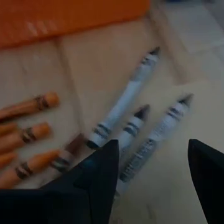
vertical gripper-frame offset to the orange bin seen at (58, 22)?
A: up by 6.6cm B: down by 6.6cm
A: up by 6.6cm
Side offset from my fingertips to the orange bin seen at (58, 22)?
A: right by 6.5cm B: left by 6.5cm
B: left by 6.5cm
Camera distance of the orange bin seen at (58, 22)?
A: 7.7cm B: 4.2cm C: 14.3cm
C: 14.3cm
